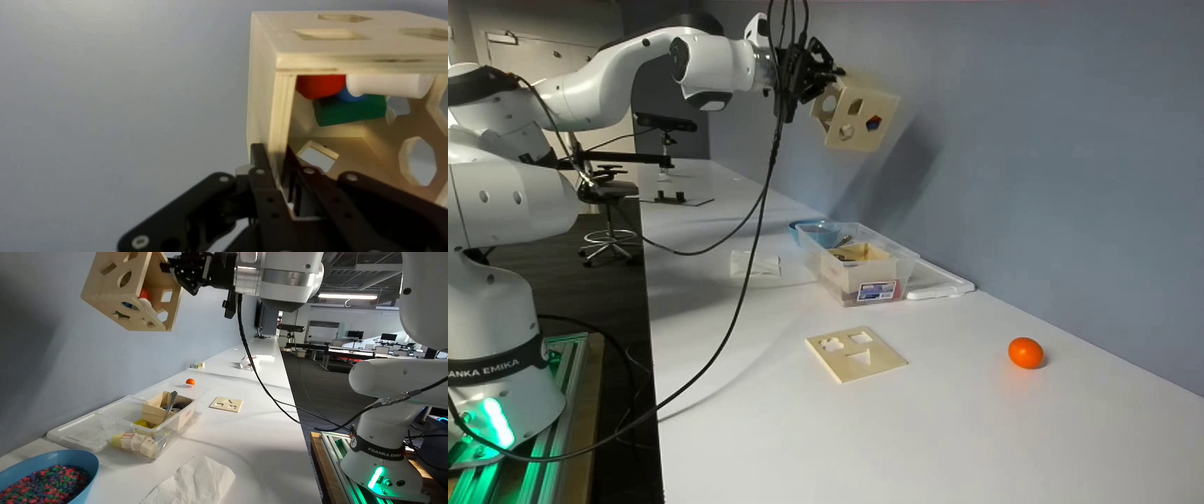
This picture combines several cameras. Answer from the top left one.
Input: I need to know: is the green block at column 349, row 111 nearer the camera than the point at column 309, row 204 is?
Output: No
Input: I need to know: is the point at column 106, row 195 nearer the camera than the point at column 173, row 108 is?
Output: No
Input: I need to know: is the point at column 28, row 69 nearer the camera than the point at column 29, row 191 is?
Output: Yes
Input: Give the depth of the point at column 66, row 154 relative to the camera.
Output: 0.434 meters
Input: How far is the point at column 91, row 205 from where the picture was taken?
Output: 0.475 meters
Input: Calculate the distance from the green block at column 349, row 111 to the point at column 29, row 191.
Output: 0.535 meters
